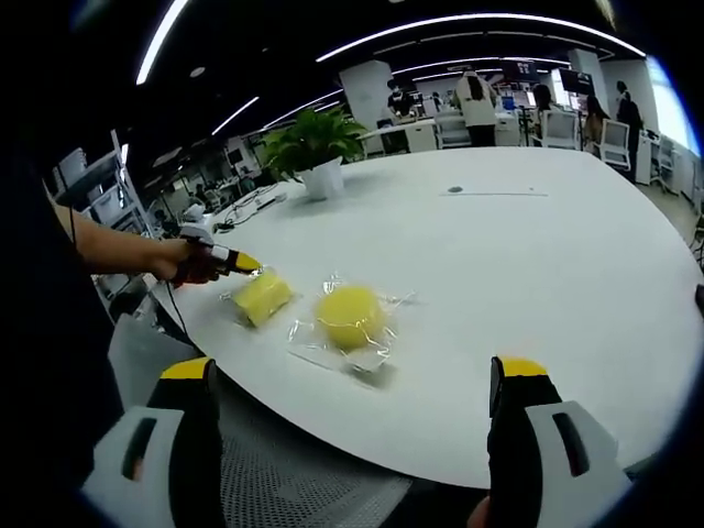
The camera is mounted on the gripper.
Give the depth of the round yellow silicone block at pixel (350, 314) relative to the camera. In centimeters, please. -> Around 26.6cm
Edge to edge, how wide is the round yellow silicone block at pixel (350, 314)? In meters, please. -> Around 0.072m
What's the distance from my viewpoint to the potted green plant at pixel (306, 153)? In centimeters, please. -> Around 69.4cm
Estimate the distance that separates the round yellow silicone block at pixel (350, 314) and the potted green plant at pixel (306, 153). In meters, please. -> Around 0.614m
